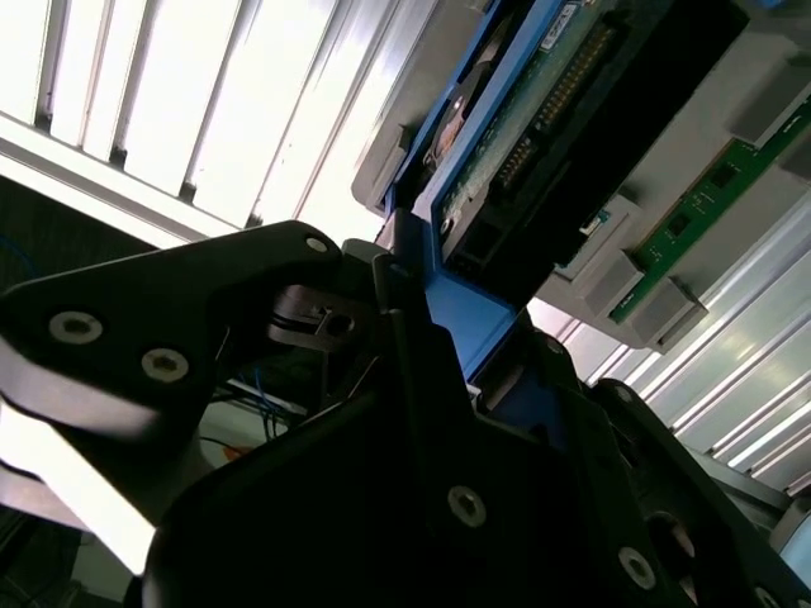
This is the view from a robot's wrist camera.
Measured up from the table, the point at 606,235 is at 16 millimetres.
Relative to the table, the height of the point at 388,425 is 206 millimetres.
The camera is 263 millimetres above the table.
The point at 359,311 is 174 millimetres above the table.
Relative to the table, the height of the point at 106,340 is 211 millimetres.
